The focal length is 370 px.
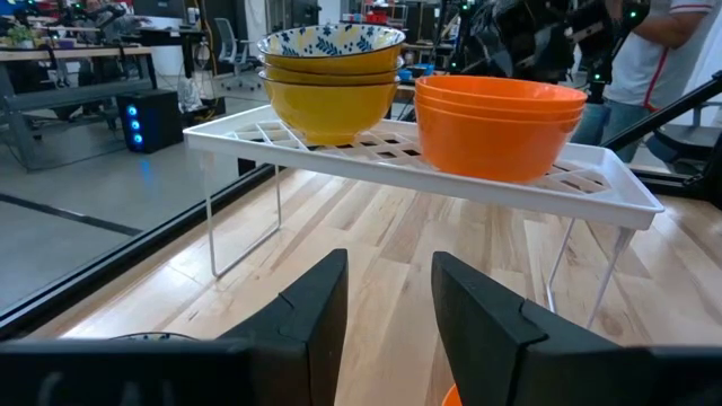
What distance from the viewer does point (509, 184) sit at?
234 mm

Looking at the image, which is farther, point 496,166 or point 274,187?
point 274,187

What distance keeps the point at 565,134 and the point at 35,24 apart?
3386 millimetres

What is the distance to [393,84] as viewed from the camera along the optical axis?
0.30m

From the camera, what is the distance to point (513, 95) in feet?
1.00

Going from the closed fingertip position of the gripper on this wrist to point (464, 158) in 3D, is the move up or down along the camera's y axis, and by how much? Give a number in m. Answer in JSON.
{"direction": "up", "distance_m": 0.052}

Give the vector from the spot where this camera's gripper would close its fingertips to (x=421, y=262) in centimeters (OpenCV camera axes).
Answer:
(5.6, 4.5, 31.3)

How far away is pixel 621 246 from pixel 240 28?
4671 mm

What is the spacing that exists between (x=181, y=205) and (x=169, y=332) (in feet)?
7.48

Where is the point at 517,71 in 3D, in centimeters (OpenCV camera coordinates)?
(19.6, -17.3, 46.5)

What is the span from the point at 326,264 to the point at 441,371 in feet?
0.78

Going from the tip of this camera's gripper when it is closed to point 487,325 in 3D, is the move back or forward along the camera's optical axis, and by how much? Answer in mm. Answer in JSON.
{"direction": "back", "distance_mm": 38}

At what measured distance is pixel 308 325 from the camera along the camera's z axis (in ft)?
0.20

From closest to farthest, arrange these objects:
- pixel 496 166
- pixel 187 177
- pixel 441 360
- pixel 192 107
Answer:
pixel 496 166 → pixel 441 360 → pixel 187 177 → pixel 192 107

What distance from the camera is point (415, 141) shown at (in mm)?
356

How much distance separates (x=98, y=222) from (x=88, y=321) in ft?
7.34

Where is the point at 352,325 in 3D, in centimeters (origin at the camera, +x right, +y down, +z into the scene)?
(-1.0, 10.7, 32.8)

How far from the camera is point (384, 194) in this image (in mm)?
587

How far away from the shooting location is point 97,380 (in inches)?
1.37

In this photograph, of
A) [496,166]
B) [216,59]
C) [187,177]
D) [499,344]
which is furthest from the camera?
[216,59]

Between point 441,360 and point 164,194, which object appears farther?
point 164,194

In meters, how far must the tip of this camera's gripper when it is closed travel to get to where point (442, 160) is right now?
0.17

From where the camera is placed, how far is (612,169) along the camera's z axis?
11.26 inches

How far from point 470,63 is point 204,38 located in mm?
4078

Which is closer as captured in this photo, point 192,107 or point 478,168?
point 478,168

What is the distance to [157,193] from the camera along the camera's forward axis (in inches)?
98.68

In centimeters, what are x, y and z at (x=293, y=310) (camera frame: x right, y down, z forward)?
(-1.3, 1.9, 6.7)
